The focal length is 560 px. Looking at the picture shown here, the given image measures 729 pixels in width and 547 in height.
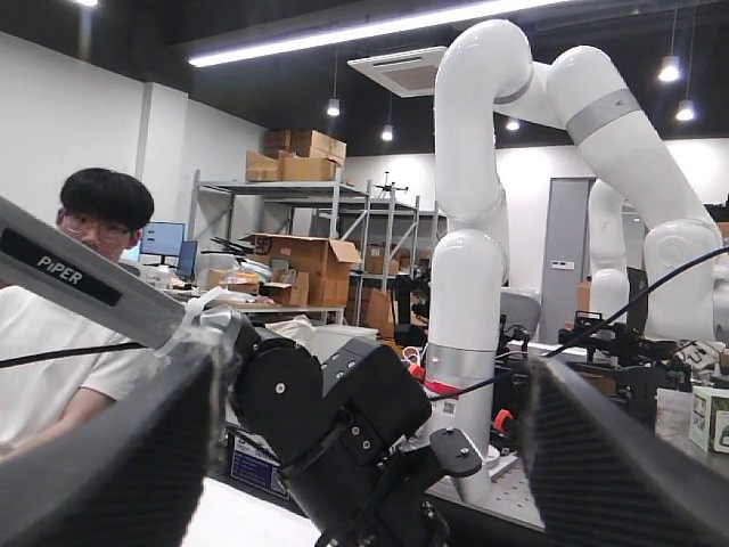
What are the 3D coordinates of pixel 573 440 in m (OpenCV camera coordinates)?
(0.035, 0.033, 0.094)

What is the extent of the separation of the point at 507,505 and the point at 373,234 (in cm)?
495.8

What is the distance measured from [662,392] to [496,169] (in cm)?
93.7

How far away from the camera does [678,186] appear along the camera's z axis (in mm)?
732

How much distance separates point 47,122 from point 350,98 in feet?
9.975

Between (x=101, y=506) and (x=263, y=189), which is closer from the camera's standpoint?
(x=101, y=506)

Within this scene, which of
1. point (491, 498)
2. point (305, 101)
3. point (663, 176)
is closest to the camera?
point (491, 498)

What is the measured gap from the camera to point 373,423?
0.370 m

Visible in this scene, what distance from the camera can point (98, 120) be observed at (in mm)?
4388

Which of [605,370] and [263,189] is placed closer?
[605,370]

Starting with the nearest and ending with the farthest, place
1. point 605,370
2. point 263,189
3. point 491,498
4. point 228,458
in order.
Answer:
point 491,498 < point 228,458 < point 605,370 < point 263,189

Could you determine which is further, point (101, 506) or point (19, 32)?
point (19, 32)

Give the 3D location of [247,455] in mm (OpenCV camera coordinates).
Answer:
(-182, 310, 828)

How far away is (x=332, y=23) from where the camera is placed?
13.861 feet

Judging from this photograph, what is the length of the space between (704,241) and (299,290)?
10.426 ft

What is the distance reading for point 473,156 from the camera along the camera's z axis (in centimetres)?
75.5

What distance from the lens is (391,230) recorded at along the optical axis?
5.437 m

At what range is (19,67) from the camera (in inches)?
155.18

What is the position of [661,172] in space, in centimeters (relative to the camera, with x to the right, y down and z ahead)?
(38.0, -9.7, 72.5)

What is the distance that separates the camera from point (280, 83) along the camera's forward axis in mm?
5793

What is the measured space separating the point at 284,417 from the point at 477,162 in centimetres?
50.1

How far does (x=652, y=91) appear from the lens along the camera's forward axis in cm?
514.7

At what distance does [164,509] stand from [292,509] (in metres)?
0.725
